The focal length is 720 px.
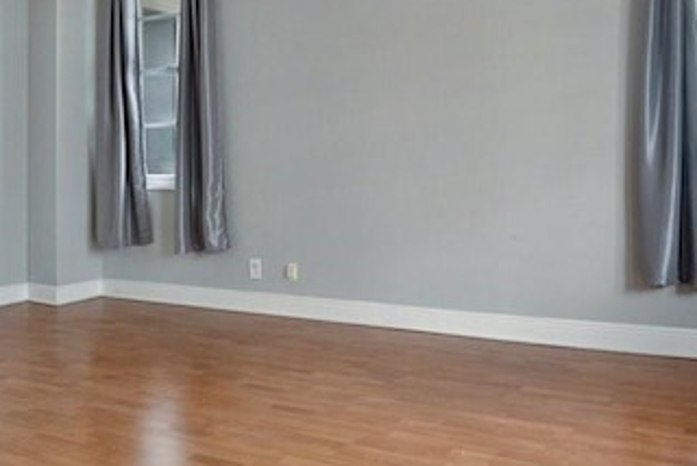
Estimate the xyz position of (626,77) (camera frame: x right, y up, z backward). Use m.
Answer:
(1.49, 0.84, -3.81)

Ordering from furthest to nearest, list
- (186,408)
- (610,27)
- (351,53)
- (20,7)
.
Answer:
1. (20,7)
2. (351,53)
3. (610,27)
4. (186,408)

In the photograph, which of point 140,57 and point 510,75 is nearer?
point 510,75

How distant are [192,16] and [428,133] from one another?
1.97 m

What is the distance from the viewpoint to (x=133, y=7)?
554 centimetres

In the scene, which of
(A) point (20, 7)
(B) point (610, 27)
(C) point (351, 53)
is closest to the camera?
(B) point (610, 27)

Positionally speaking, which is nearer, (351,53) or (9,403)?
(9,403)

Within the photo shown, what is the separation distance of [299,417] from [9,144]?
374 cm

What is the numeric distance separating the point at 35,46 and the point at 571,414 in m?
4.71

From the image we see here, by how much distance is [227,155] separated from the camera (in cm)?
517

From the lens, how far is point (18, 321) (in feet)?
16.3

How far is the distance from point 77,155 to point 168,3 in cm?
140

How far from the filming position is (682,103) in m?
3.55

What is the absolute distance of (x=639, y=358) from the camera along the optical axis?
381 centimetres

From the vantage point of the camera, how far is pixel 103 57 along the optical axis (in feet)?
18.5

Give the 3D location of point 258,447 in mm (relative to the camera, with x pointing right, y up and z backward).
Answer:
(-325, -767, -2702)

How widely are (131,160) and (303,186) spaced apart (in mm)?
1507

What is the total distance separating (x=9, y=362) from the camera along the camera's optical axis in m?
3.91

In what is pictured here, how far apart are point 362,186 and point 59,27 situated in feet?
8.93

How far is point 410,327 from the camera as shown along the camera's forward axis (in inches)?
179

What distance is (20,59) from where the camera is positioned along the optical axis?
218 inches

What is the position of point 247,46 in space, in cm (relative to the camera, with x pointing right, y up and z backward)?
(-72, 132, -504)
